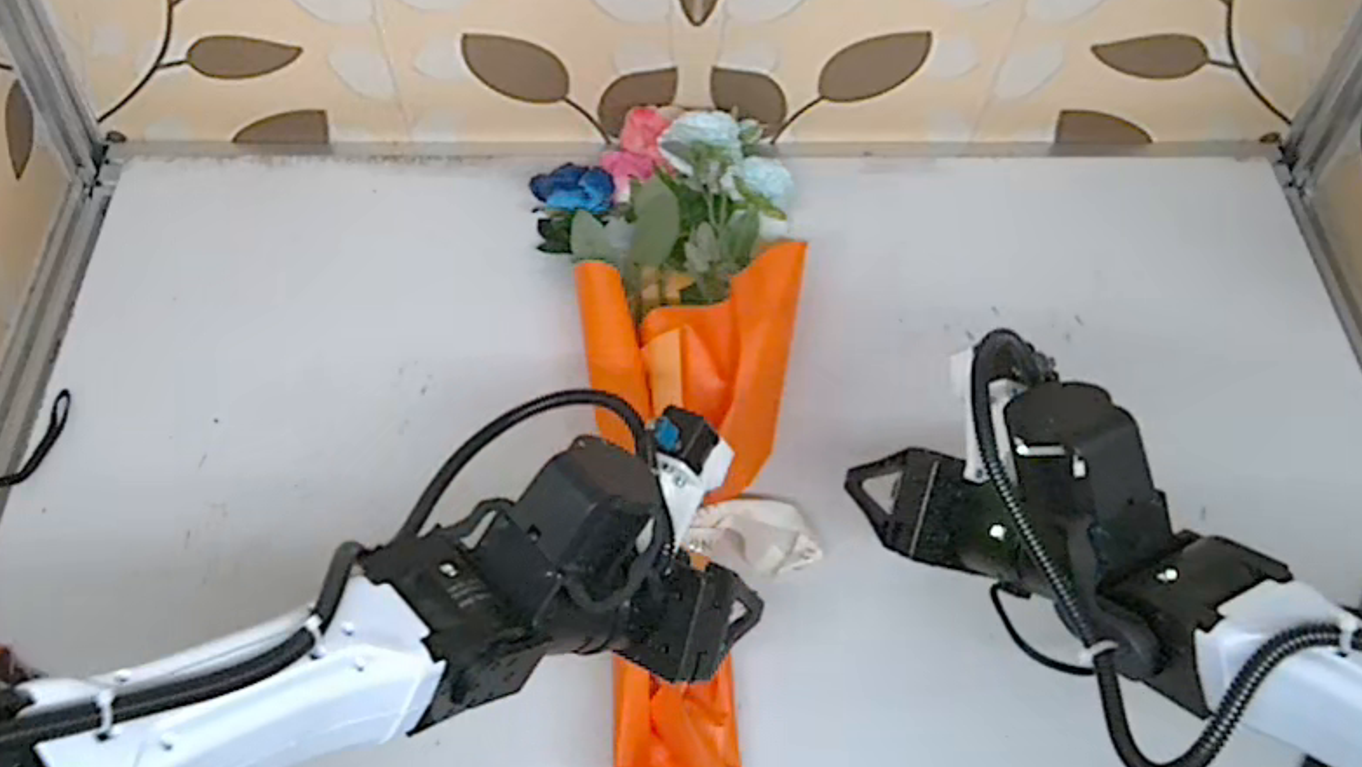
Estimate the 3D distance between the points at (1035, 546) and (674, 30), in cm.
64.8
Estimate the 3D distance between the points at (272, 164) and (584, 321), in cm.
38.7
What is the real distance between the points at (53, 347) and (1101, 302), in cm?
91.2
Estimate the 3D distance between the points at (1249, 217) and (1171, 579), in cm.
68.5
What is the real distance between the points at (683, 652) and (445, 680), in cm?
17.9
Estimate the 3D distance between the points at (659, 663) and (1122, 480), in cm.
27.2
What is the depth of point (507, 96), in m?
1.230
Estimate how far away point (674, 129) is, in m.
1.153
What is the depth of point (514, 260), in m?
1.126
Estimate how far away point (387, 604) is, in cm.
59.1
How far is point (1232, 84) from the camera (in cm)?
120.6
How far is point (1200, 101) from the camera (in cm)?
122.5
